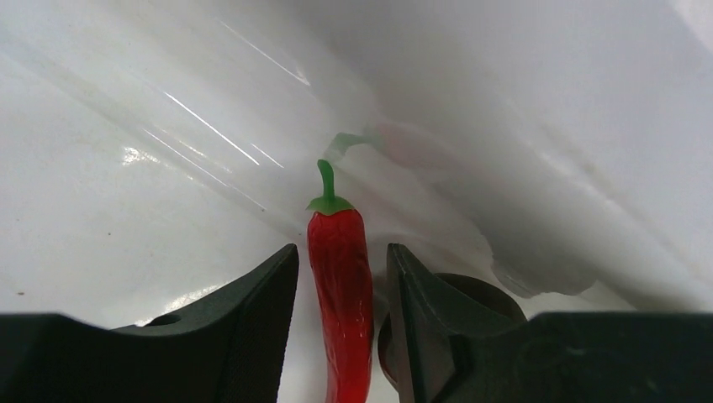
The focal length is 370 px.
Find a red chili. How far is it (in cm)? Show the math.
Location: (335, 228)
Edges: (316, 284), (370, 277)
Span in the image = sqrt((370 - 316)^2 + (284 - 277)^2) = 54 px
True span: about 2.3 cm
Distance = focal length * true span / span in the image = 370 * 2.3 / 54 = 15.8 cm
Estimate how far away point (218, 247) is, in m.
0.17
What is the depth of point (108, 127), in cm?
15.1
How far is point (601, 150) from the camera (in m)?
0.20
